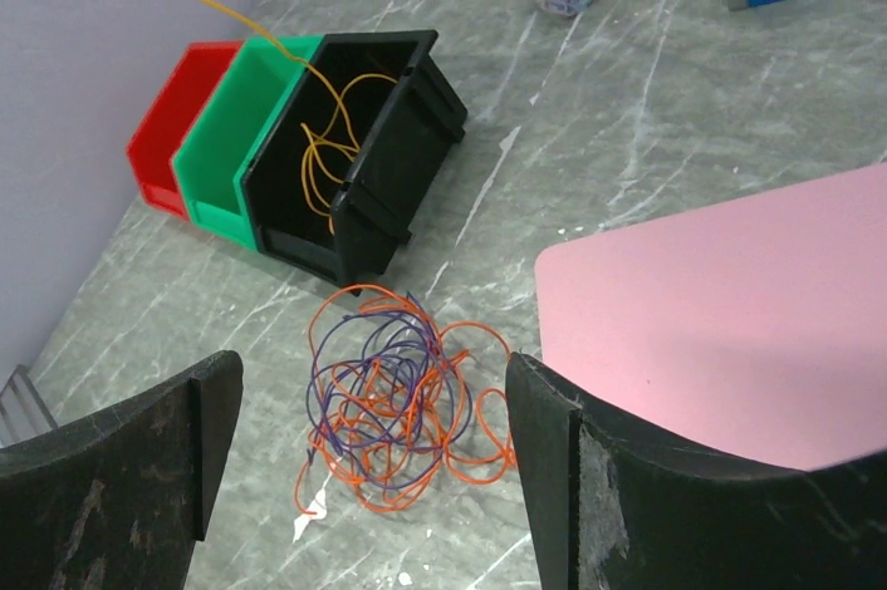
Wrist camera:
Question: Tell me the along-axis distance from the gripper's tips to the glossy black bin located at <407, 113>. I need it in meters. Answer in JSON.
Answer: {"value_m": 0.254}

Question: is it lined up with the glossy black bin located at <407, 113> within 0.03m or not
Answer in JSON.
Answer: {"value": false}

Question: Say whether the pink clipboard located at <729, 310> is left of the gripper. Answer in JSON.
Answer: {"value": false}

